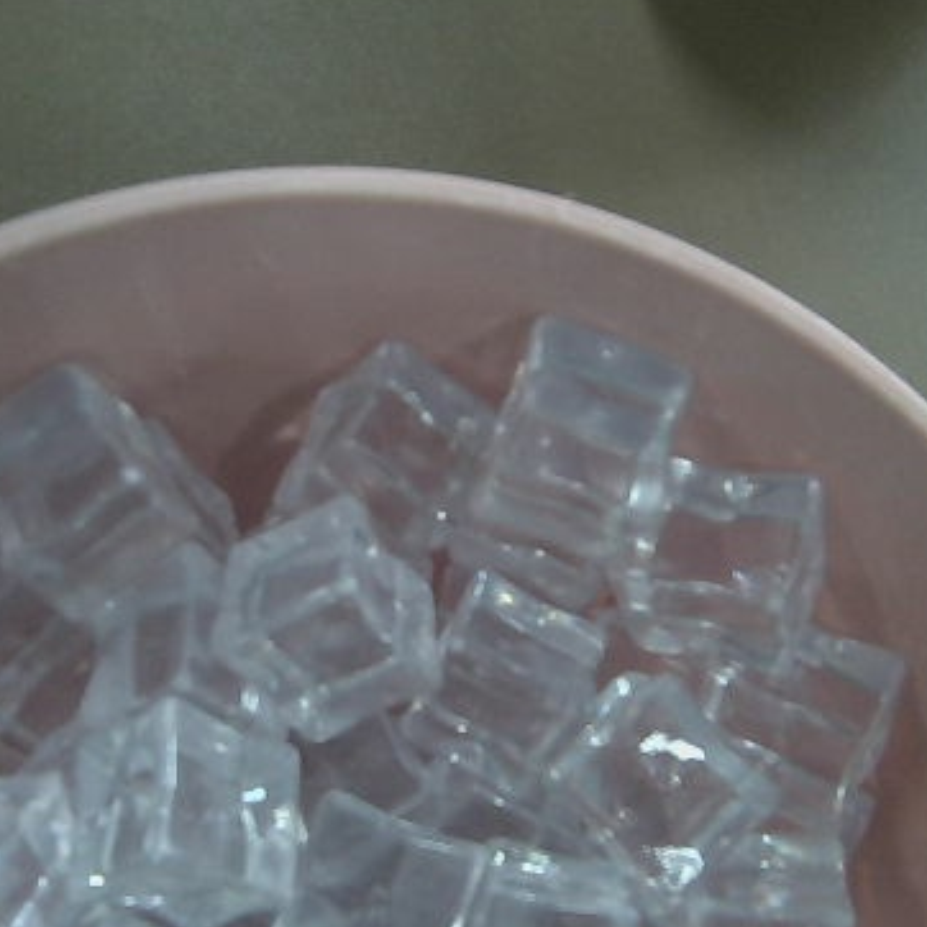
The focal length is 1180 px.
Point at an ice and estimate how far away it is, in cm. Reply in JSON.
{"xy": [326, 623], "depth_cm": 16.0}
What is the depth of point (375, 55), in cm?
23.9
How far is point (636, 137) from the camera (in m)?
0.247
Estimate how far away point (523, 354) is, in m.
0.159
